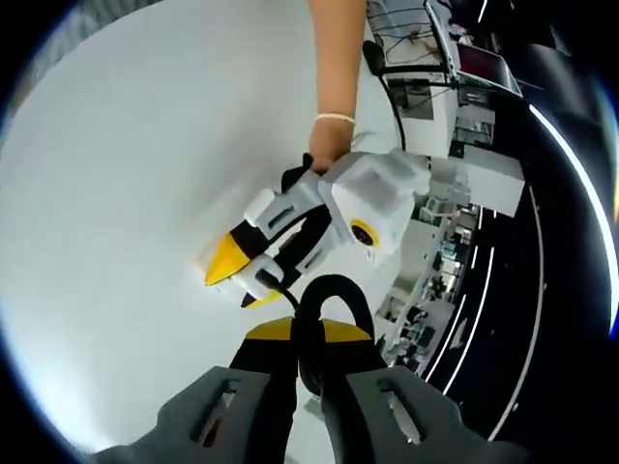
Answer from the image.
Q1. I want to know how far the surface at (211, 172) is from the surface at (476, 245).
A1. 630.4 centimeters

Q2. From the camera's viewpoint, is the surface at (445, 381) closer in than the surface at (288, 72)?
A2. nope

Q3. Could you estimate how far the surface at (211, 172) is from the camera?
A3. 20.9 centimeters

